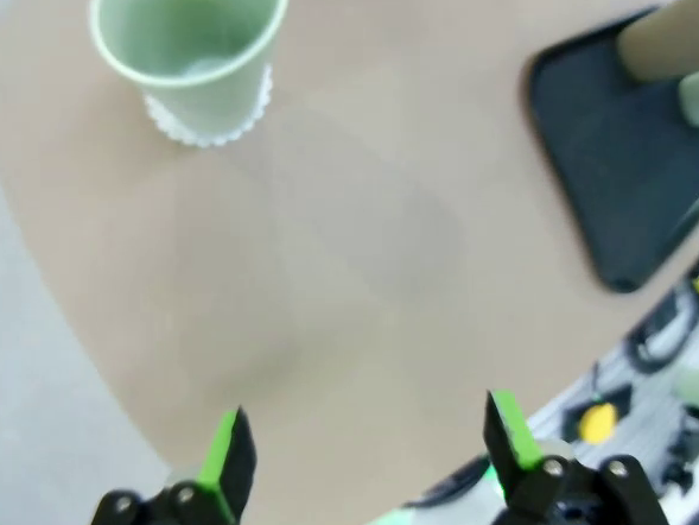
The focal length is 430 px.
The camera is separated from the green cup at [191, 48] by 26.6 cm.
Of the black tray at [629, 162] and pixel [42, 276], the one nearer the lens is pixel [42, 276].
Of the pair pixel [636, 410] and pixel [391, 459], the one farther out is pixel [636, 410].
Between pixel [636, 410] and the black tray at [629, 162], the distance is 47.7 cm.
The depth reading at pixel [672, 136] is 40.3 cm.
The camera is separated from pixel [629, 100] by 38.4 cm.
